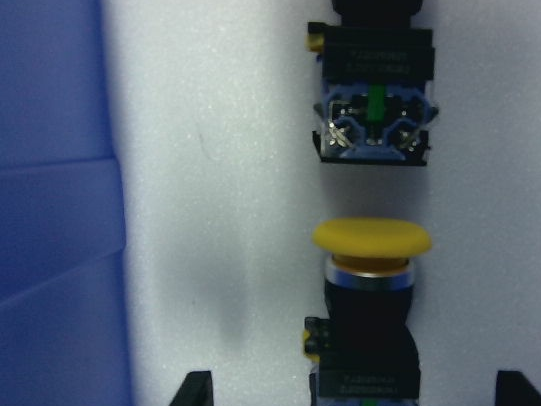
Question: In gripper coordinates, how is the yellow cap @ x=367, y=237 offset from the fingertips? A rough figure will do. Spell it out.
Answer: right: zero centimetres / up: five centimetres / back: one centimetre

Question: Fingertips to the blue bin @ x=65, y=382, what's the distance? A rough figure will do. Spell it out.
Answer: nine centimetres

